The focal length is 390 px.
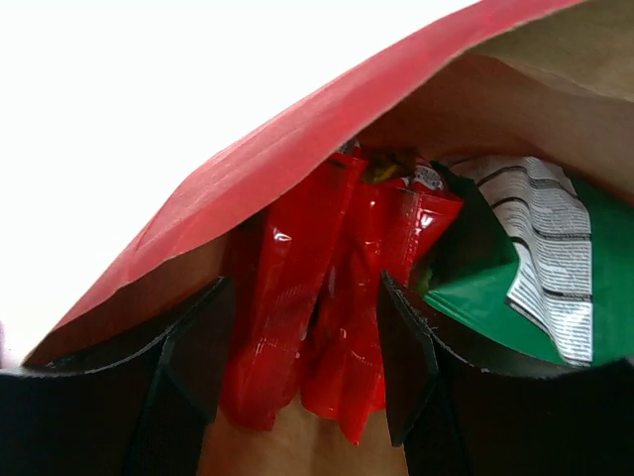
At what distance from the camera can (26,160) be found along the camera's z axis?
0.34 metres

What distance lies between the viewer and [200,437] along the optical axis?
0.11 meters

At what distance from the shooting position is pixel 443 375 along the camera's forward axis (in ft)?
0.23

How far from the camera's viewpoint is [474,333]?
0.311ft

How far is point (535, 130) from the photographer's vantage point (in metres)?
0.17

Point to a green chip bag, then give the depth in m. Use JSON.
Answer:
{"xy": [535, 287], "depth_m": 0.141}

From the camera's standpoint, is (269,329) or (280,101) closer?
(269,329)

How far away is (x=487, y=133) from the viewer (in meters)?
0.18

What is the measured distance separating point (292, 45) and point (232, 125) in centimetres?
10.4

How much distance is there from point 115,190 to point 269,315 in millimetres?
245

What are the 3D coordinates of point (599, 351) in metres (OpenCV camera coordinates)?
(0.108, 0.043, 0.149)

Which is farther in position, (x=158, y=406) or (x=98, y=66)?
(x=98, y=66)

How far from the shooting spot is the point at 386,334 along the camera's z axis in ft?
0.41

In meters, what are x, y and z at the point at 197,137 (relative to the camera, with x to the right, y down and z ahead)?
(-0.117, -0.096, 0.357)

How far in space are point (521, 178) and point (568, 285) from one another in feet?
0.18

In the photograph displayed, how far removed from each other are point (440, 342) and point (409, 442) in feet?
0.08

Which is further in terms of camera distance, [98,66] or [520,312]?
[98,66]

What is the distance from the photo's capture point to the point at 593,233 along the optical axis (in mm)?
166
